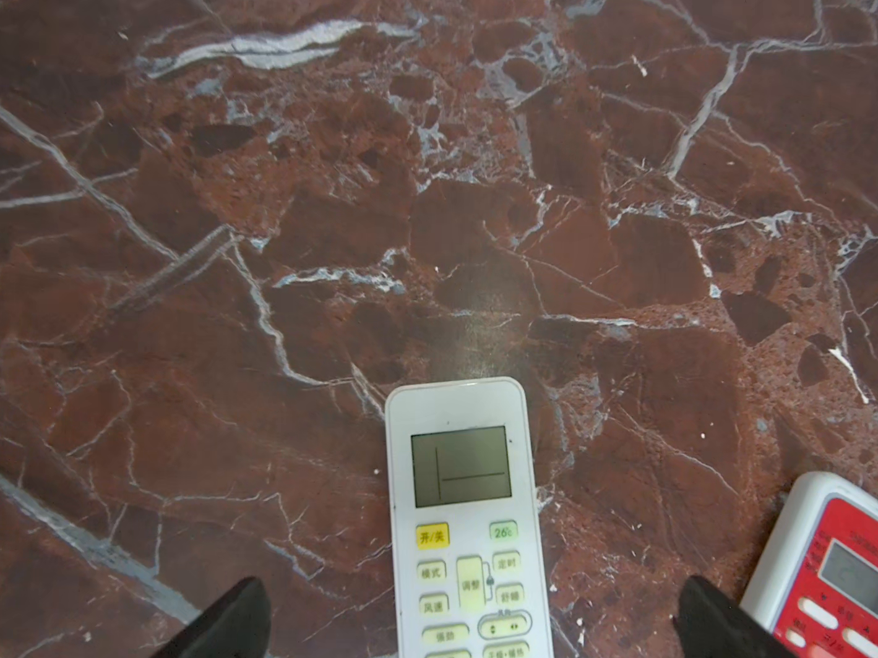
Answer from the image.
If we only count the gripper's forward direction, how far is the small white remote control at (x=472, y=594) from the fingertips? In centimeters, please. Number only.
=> 3.7
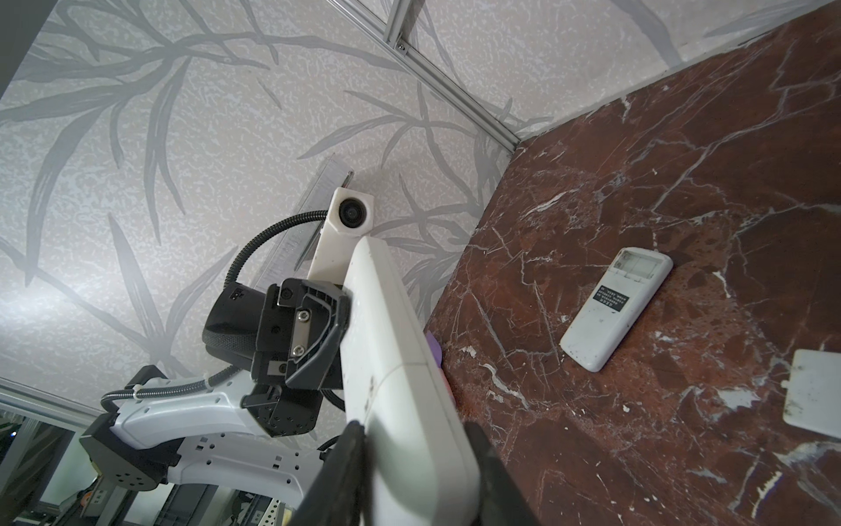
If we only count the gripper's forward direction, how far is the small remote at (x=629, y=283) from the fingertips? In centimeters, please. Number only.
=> 20.8
